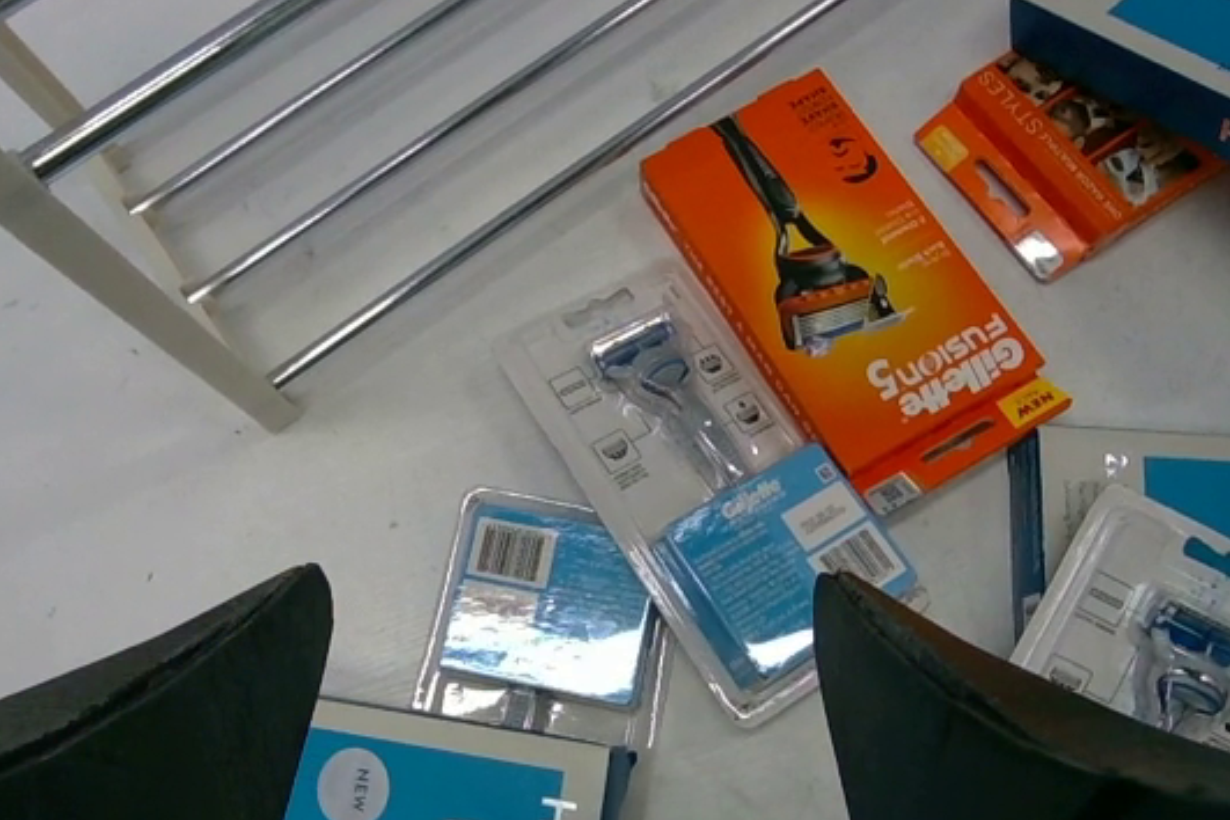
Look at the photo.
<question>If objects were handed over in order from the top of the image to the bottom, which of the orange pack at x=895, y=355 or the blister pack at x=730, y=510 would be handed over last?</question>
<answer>The blister pack.</answer>
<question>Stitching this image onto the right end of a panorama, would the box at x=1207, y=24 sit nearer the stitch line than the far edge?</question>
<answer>No.</answer>
